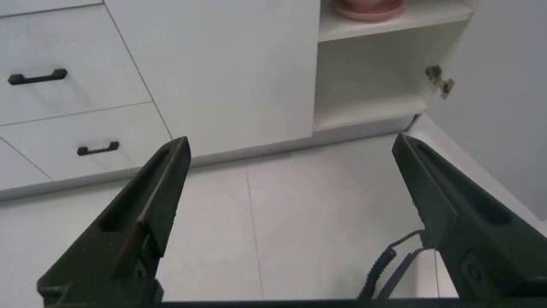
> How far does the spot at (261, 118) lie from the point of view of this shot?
Roughly 73.7 cm
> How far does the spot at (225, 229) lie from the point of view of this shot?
Roughly 76.9 cm
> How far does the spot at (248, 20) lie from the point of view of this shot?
Roughly 53.7 cm
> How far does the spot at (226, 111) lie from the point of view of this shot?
Roughly 69.8 cm
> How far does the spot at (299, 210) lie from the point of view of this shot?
Roughly 79.4 cm
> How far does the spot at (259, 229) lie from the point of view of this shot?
Roughly 76.3 cm
